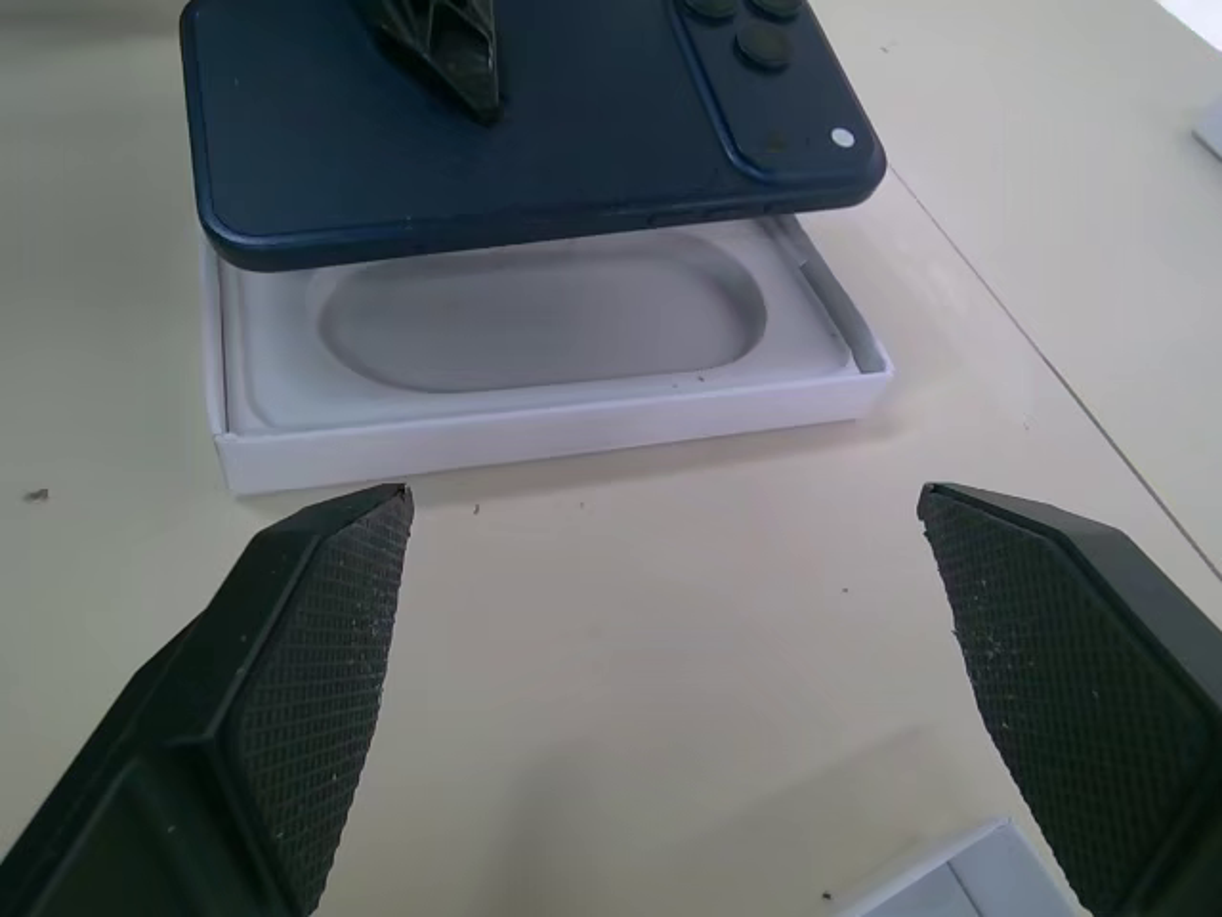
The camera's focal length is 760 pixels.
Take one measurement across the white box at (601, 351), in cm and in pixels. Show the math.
Actual size ≈ 18.9 cm
Edge pixels: (203, 370), (874, 338)
Size in the image = sqrt((874 - 203)^2 + (370 - 338)^2) = 672 px
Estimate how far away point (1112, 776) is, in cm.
6.5
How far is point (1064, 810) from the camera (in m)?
0.071
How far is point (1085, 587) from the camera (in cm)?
6.9
